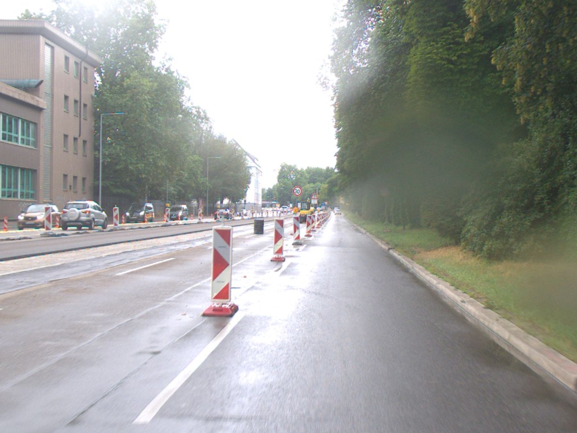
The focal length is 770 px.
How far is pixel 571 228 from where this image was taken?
62.4 feet

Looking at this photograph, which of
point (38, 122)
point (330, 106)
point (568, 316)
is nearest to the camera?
point (568, 316)

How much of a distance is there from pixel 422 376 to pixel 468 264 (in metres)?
12.3

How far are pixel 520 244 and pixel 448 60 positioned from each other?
8.82m

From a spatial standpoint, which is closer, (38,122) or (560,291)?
(560,291)

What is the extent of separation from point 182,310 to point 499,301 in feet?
15.4

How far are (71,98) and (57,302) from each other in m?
69.6

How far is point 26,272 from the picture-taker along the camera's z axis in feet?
55.3

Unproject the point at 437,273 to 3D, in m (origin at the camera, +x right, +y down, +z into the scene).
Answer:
(3.34, 1.23, 17.08)

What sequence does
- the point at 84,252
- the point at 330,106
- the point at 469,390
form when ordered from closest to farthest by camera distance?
1. the point at 469,390
2. the point at 84,252
3. the point at 330,106

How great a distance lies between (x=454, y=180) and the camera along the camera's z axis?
25614 millimetres

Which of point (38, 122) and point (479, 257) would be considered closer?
point (479, 257)

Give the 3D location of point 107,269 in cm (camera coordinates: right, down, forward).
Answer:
(-411, 116, 1799)

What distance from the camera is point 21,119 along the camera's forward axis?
216 feet

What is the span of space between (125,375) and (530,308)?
5.80 m

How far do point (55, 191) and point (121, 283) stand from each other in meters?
61.9

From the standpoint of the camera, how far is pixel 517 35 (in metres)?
18.4

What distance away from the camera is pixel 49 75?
72568 mm

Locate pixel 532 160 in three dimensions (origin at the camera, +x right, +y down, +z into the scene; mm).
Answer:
(6350, -1387, 19642)

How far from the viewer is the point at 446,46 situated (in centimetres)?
2522

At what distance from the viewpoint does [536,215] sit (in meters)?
19.5

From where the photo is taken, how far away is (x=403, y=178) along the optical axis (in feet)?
170

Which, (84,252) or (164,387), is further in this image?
(84,252)
